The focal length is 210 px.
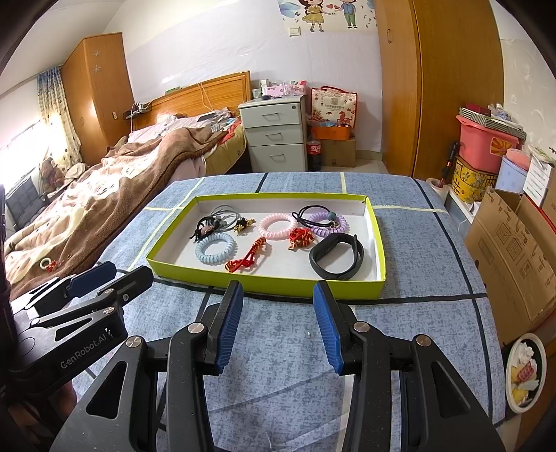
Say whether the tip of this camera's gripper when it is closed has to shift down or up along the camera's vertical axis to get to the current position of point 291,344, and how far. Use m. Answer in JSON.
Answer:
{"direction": "down", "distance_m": 0.062}

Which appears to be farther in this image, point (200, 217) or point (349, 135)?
point (349, 135)

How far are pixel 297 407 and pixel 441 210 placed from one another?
1.146 ft

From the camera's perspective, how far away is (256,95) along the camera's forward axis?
1.455 meters

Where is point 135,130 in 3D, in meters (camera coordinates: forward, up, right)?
(1.735, 1.105, -1.521)

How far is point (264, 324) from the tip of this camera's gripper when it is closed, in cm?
8.2

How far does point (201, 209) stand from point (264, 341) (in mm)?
255

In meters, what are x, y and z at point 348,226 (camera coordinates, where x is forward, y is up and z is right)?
(0.282, 0.010, 0.098)

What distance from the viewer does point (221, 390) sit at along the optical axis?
143 millimetres

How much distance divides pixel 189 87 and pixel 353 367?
6.936 feet

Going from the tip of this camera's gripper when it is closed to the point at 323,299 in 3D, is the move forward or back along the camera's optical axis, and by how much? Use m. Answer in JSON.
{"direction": "back", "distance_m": 0.034}

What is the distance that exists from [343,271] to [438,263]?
5.04 inches

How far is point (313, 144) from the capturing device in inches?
55.68

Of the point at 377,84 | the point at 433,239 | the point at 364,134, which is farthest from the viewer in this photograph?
the point at 364,134

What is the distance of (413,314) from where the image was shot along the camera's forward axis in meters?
0.170

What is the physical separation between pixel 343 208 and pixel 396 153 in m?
1.139

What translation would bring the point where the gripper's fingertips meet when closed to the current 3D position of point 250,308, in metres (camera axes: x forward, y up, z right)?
(0.077, -0.039, -0.027)

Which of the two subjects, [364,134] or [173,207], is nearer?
[173,207]

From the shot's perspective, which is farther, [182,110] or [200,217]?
[182,110]

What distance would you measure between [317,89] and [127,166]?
4.514ft

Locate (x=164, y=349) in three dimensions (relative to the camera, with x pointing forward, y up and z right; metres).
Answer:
(0.066, -0.045, -0.044)

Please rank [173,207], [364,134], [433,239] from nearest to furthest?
[433,239]
[173,207]
[364,134]

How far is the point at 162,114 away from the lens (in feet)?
5.468

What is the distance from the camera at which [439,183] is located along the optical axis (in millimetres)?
827

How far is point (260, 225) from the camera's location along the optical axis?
29.2 centimetres

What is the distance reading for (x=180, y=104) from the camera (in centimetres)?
157.4

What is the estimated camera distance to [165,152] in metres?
0.778
